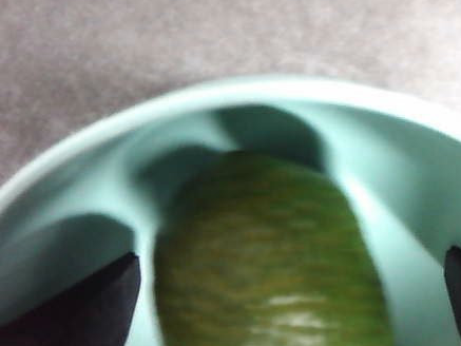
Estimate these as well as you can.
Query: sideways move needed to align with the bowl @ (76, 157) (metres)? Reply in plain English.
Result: I need to move sideways to line up with the bowl @ (76, 157), and the move is 0.054 metres left.
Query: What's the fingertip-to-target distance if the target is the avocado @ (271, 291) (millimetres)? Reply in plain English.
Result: Distance from the claw tips to the avocado @ (271, 291) is estimated at 30 millimetres.
